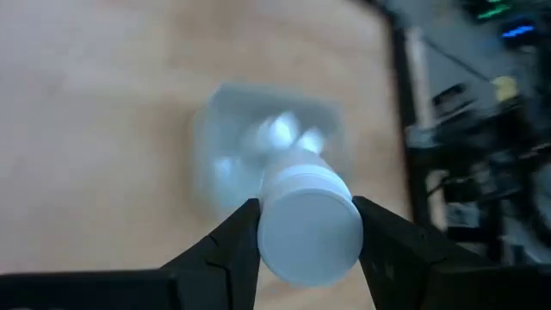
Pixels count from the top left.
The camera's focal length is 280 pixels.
**How far apart, point to point, are the blurred basket at column 215, row 138 and the surface at column 217, row 41?**
13.4 cm.

**How far do you reckon the surface at column 274, row 189 is from the surface at column 388, row 159?**
57.5 cm.

**what is distance of the surface at column 217, row 41 to the camera**
37.7 cm.

